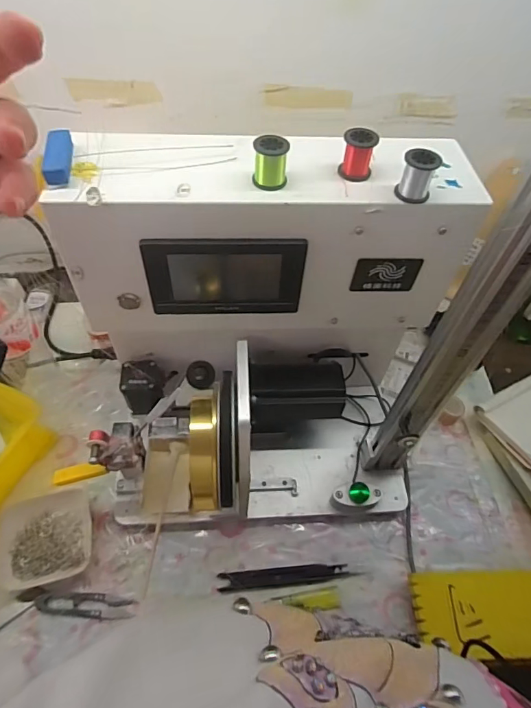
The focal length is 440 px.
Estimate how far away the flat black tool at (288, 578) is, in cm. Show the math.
Opposite edges: (218, 588), (360, 574)
Actual span across the view: about 16.1 cm
Span in pixels = sqrt((360 - 218)^2 + (588 - 574)^2) = 143 px
Depth = focal length * actual span / span in pixels = 440 * 16.1 / 143 = 49.5 cm
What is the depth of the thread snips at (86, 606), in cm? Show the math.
Opposite edges: (34, 600), (134, 611)
Actual span across the view: about 10.8 cm
Span in pixels = sqrt((134 - 34)^2 + (611 - 600)^2) = 101 px
Depth = focal length * actual span / span in pixels = 440 * 10.8 / 101 = 47.0 cm
